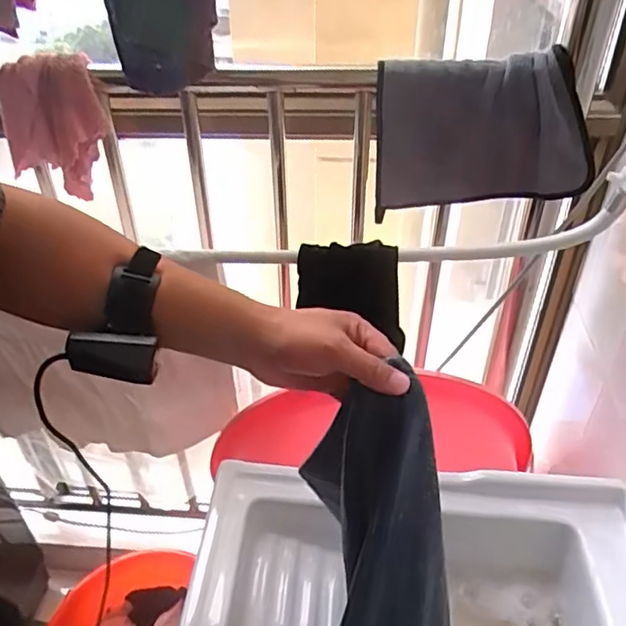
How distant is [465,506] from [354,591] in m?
0.237

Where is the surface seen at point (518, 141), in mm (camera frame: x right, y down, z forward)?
(280, -234, 802)

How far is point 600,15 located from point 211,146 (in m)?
0.531

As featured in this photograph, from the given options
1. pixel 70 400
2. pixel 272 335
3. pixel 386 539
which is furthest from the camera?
pixel 70 400

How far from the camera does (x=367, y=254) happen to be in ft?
2.199

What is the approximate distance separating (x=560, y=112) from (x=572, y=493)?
1.511 ft

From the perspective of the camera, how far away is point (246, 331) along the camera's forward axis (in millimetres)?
475

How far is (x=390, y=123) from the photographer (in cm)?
85.2

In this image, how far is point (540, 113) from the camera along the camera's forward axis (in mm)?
736

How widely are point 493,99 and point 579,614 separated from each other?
0.609 metres

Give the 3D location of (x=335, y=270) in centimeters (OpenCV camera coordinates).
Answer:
(2.7, -5.1, 69.3)

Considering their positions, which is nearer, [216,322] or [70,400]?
[216,322]

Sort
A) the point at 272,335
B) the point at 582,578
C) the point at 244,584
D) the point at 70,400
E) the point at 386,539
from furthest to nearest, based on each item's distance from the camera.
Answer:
the point at 70,400, the point at 244,584, the point at 582,578, the point at 386,539, the point at 272,335

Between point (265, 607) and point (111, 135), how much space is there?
2.147 ft

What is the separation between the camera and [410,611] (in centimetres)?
52.9

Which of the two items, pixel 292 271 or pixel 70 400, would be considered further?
pixel 70 400

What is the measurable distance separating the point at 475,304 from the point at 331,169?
0.365 m

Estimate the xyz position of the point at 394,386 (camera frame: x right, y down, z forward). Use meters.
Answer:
(0.062, 0.056, 0.457)

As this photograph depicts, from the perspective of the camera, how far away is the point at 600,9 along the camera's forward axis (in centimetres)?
65.9

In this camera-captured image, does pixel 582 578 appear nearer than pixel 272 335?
No

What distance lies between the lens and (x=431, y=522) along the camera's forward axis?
1.696 feet

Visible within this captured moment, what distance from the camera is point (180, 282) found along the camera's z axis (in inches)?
19.04

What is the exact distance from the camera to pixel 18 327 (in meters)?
0.803
